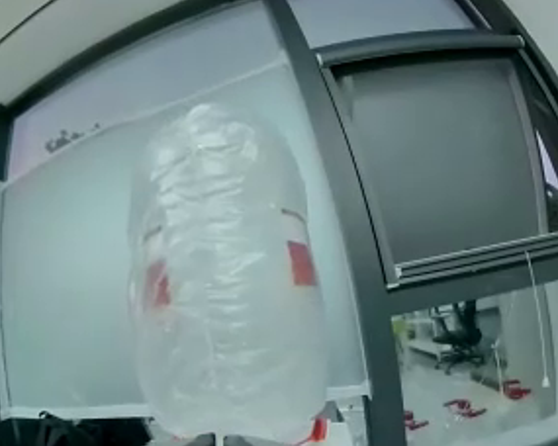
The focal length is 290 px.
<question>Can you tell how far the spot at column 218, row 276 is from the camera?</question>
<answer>Estimated at 31.6 cm.</answer>
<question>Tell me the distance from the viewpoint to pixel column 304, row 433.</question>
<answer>Approximately 32.1 cm.</answer>
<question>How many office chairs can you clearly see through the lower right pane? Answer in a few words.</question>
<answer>One office chair.</answer>
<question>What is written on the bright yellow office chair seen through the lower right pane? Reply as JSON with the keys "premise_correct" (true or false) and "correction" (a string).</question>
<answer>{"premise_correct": false, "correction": "The office chair seen through the lower right pane is black, not bright yellow."}</answer>
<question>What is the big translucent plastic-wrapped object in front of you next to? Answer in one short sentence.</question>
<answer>It is next to a dark window frame, in front of a pale panel.</answer>
